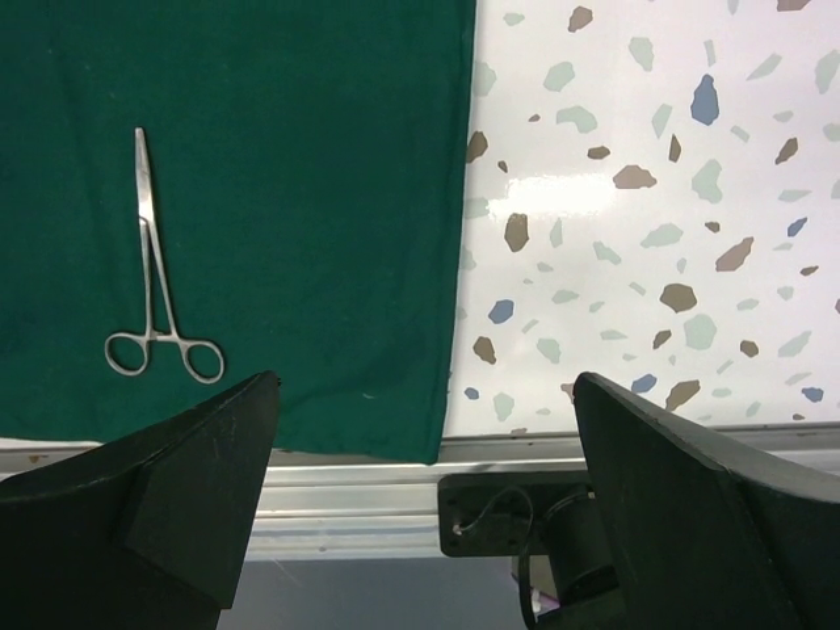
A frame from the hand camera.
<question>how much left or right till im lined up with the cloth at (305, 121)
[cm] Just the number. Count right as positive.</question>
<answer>-5.7</answer>
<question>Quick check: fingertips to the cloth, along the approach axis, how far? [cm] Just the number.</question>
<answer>14.1</answer>
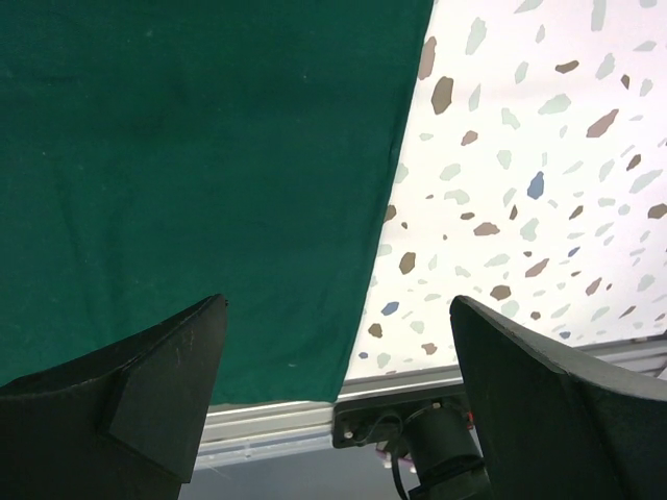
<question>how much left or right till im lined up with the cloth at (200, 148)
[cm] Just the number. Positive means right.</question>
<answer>-7.3</answer>
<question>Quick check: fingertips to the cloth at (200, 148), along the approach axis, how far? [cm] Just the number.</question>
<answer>9.9</answer>
